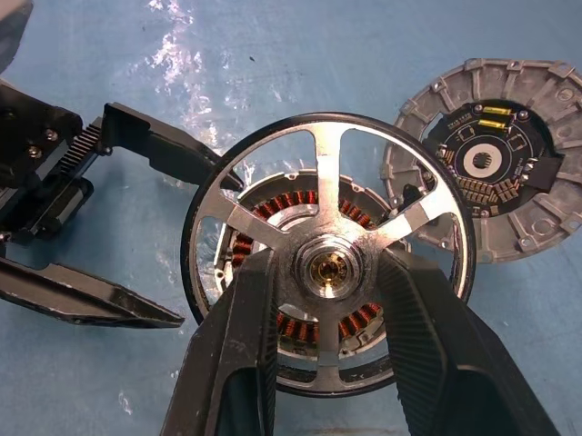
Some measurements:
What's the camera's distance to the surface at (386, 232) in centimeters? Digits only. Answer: 9.5
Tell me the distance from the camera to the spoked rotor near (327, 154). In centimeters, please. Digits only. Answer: 9.8
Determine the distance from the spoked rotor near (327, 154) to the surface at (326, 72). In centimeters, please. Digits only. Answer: 20.1
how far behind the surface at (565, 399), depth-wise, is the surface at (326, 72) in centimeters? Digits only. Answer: 8.5
